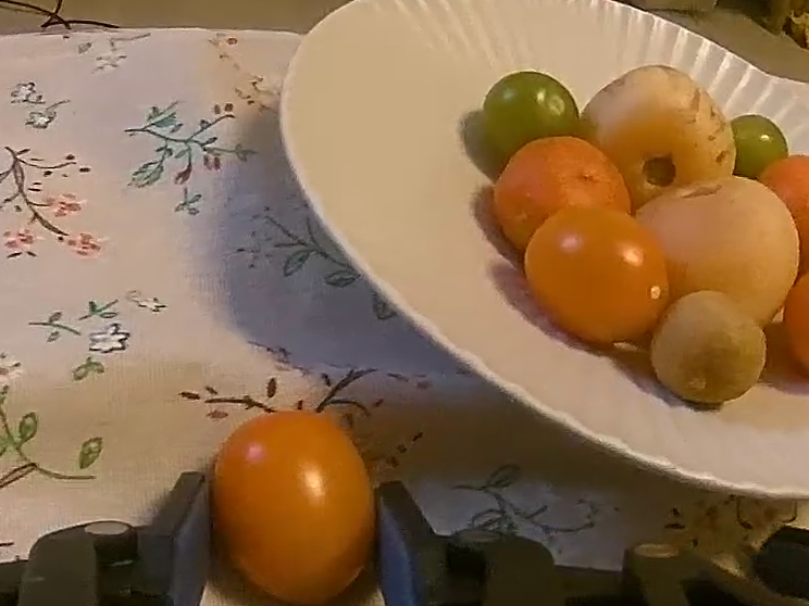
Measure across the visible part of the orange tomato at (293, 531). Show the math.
Physical size ≈ 3.7 cm
Edges: (293, 411), (293, 605)
Size in pixels = 605 − 411 = 194 px
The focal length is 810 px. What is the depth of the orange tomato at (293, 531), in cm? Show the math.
Distance = focal length × physical size / size in pixels = 810 × 3.7 / 194 = 15.4 cm
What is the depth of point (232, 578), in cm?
15.7
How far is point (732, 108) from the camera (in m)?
0.255
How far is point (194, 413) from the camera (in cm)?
17.3
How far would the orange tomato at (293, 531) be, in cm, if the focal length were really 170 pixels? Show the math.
Distance = focal length × physical size / size in pixels = 170 × 3.7 / 194 = 3.2 cm
